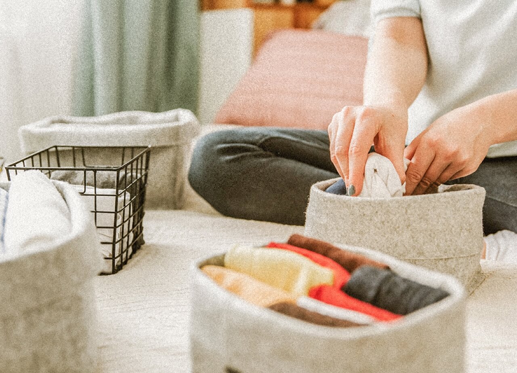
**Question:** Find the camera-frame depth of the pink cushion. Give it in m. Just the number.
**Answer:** 2.2

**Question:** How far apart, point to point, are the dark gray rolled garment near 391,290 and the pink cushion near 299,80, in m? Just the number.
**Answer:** 1.5

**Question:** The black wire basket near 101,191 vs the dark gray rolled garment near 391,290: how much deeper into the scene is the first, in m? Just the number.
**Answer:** 0.4

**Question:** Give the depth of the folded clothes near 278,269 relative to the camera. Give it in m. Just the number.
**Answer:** 0.8

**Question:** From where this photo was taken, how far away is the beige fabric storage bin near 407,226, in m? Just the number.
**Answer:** 1.0

